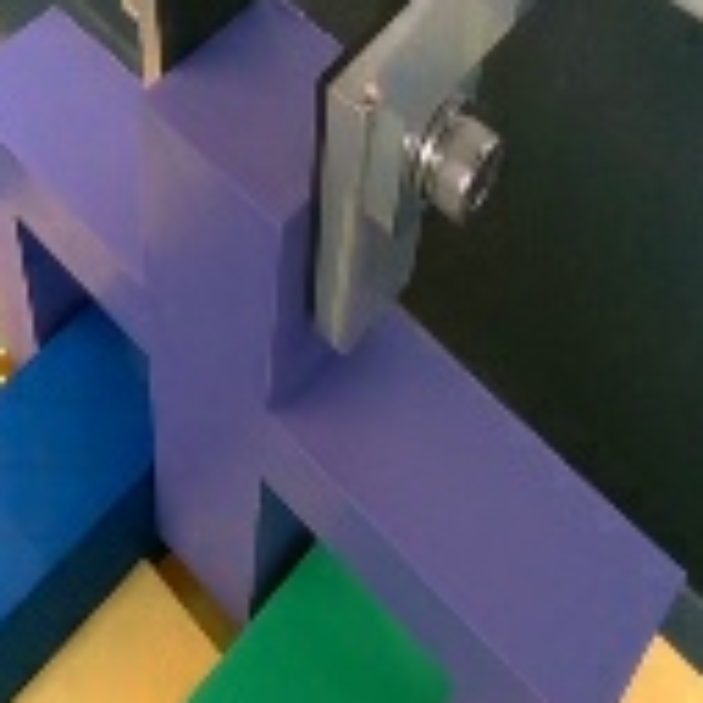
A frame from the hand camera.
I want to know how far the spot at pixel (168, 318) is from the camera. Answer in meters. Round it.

0.16 m or so.

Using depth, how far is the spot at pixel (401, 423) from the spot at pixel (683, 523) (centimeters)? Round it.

Around 17 cm, point to point.

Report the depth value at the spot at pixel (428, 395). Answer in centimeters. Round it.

I'd estimate 16 cm.

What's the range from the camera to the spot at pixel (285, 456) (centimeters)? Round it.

It's about 15 cm away.

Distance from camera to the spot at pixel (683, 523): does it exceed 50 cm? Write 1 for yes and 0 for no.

0

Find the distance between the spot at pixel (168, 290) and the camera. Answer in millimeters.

Maybe 152 mm.

